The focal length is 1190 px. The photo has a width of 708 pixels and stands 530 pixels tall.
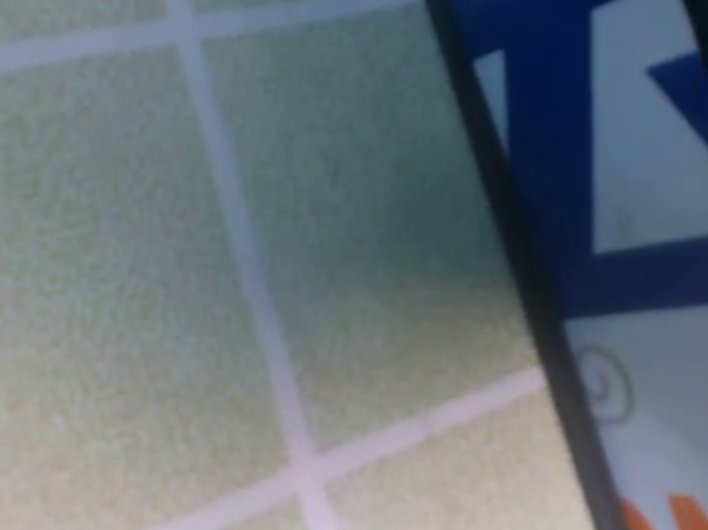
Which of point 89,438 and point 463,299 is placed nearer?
point 89,438

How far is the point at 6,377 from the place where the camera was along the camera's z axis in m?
0.112

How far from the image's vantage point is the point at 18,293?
113 millimetres

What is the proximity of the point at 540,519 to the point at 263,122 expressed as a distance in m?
0.056

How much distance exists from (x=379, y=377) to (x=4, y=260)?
41mm

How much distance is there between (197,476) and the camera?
0.120m

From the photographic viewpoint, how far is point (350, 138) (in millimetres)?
130

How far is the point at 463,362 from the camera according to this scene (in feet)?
0.443

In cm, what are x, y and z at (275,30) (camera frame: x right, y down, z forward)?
(-0.8, -2.5, 12.7)

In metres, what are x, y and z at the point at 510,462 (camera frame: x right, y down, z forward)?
(0.018, 0.023, 0.137)

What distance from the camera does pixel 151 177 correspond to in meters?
0.120

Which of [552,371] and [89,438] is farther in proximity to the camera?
[552,371]

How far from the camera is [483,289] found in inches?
5.39

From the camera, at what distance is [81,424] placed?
0.115 metres

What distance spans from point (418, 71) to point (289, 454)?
4.5cm

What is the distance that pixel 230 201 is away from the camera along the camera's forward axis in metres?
0.123

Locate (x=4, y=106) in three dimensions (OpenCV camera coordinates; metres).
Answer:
(-0.032, -0.015, 0.114)

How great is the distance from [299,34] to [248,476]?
4.7 centimetres

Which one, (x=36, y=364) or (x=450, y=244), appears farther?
(x=450, y=244)

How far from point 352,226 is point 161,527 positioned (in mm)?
36

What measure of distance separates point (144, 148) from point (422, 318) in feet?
0.118
